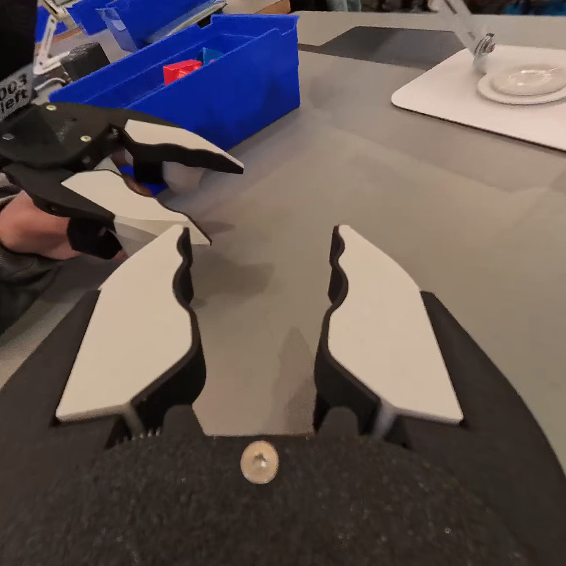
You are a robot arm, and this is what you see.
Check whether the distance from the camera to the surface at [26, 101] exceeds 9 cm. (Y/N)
Y.
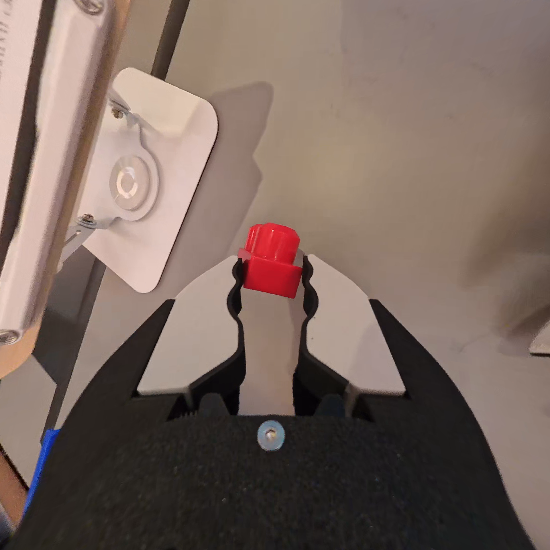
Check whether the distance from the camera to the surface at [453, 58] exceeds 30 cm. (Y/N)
N.
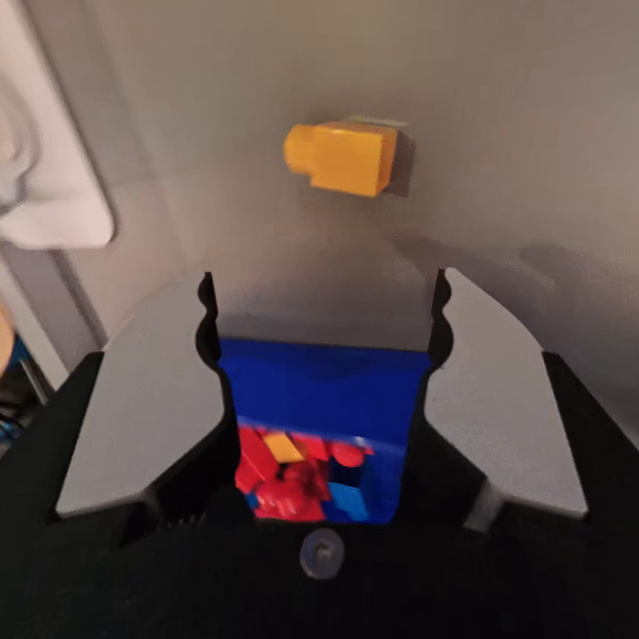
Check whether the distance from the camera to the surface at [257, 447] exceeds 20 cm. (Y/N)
Y.
